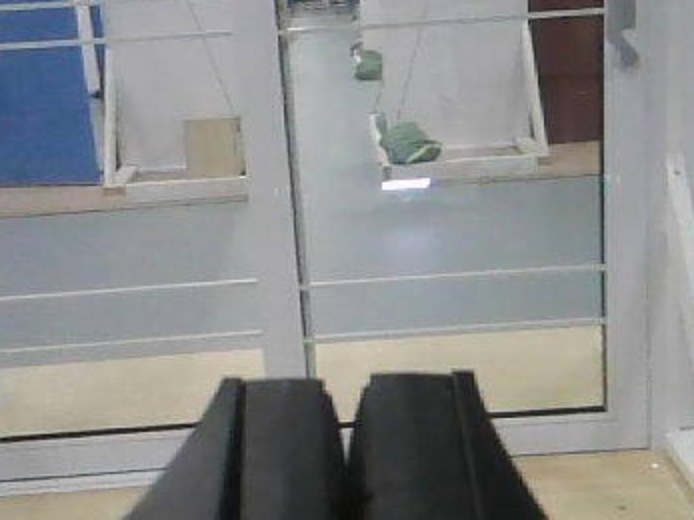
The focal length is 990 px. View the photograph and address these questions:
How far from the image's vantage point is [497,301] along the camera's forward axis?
72.97 inches

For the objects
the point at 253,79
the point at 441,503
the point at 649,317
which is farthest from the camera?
the point at 649,317

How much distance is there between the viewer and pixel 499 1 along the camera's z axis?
5.541 feet

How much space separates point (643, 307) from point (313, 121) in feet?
2.289

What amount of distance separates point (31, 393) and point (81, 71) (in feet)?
2.098

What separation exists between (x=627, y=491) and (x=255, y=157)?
2.917ft

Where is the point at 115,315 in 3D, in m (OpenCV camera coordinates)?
(-0.437, 0.103, 1.878)

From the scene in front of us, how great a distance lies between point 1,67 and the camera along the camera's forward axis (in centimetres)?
173.7

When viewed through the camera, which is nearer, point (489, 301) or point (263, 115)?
point (263, 115)

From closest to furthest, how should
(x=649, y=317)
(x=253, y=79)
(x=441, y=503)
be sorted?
(x=441, y=503), (x=253, y=79), (x=649, y=317)

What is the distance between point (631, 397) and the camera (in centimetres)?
189.6

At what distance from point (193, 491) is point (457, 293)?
1767 mm

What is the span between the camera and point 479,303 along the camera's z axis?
1854 mm

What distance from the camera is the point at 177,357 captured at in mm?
1924

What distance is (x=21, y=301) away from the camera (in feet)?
6.123

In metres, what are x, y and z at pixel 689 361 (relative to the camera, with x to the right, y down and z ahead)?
(0.634, 0.185, 1.862)

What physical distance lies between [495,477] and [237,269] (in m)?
1.756

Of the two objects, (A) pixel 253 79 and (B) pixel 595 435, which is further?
(B) pixel 595 435

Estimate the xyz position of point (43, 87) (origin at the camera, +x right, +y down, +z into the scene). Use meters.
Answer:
(-0.543, -0.310, 1.753)

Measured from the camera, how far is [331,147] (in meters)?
1.773

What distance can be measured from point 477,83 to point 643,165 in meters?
0.331

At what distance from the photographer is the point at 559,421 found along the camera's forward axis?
6.273 ft

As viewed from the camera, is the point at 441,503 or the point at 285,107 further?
the point at 285,107
